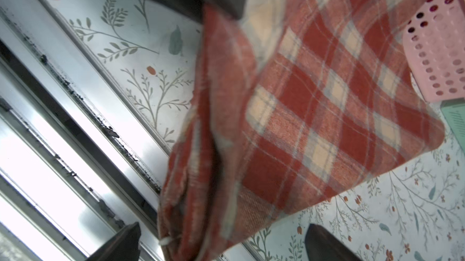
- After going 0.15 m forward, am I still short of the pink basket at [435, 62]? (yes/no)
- Yes.
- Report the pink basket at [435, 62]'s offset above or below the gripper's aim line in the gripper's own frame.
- Up 0.055 m.
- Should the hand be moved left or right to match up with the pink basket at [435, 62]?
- Right.
